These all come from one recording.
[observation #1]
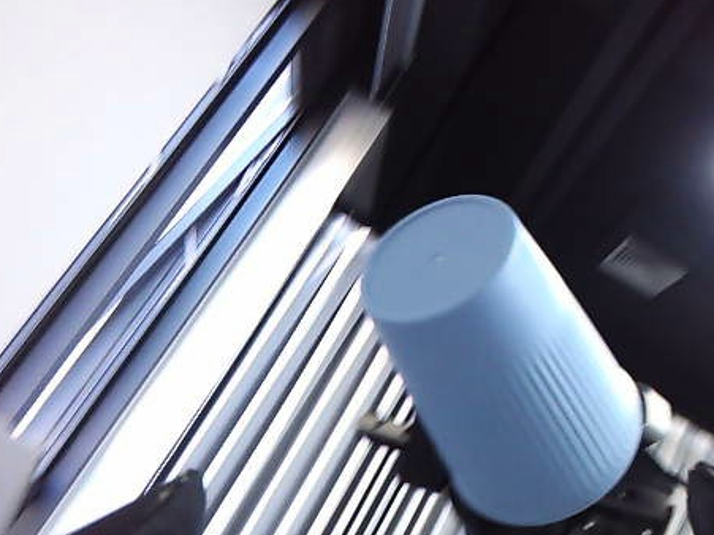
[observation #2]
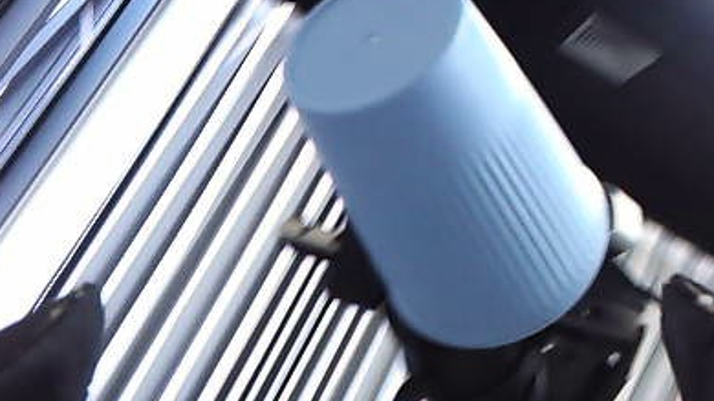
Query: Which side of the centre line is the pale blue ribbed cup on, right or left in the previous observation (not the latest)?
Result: Right
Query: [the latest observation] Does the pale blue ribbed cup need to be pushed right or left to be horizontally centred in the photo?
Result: Left
